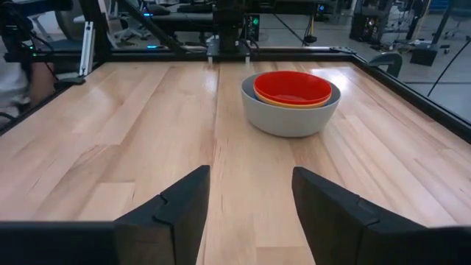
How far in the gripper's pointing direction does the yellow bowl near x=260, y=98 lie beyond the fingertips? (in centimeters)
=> roughly 25.9 cm
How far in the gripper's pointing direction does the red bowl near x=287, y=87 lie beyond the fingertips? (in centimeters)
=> roughly 33.5 cm
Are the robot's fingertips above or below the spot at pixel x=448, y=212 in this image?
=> above
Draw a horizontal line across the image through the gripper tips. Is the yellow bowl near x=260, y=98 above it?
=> yes
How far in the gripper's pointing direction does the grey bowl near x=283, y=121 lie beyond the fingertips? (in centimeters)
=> roughly 24.0 cm
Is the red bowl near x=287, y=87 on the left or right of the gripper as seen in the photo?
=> right
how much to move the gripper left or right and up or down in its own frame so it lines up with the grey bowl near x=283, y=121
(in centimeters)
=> 6.3 cm to the right, 5.2 cm down
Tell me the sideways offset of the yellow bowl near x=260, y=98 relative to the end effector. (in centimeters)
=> 3.0 cm to the right
